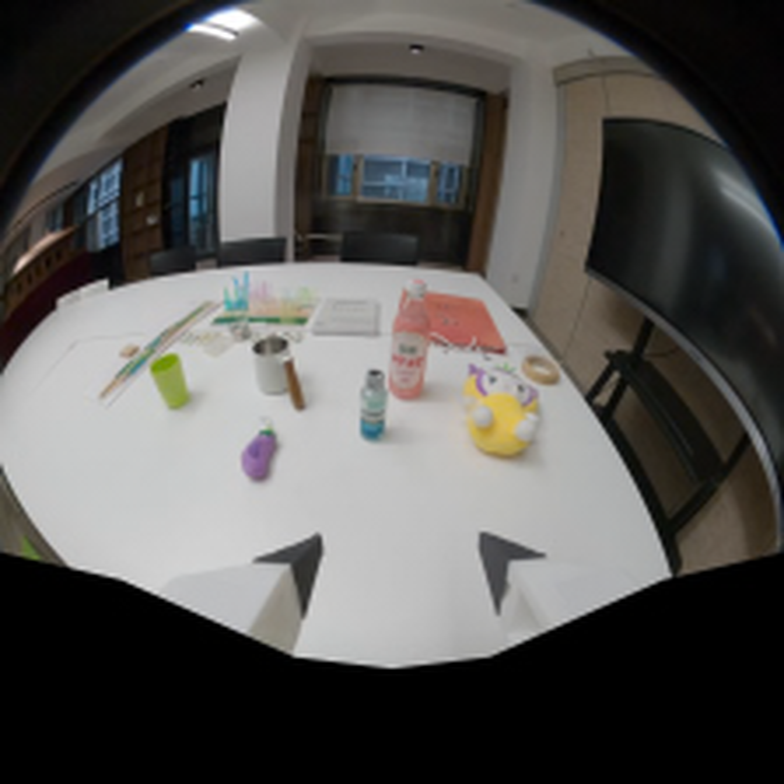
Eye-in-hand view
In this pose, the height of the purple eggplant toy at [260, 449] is 3.2 centimeters.
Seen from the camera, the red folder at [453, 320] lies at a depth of 86.6 centimeters.
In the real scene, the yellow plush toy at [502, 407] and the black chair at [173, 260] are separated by 237.8 centimeters, point to point.
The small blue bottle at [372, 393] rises 11.6 centimeters from the work surface.
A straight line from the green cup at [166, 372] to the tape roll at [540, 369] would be 82.8 centimeters long.
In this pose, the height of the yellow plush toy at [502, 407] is 8.5 centimeters.
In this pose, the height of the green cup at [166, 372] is 8.8 centimeters.
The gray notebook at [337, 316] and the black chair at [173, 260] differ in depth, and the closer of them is the gray notebook.
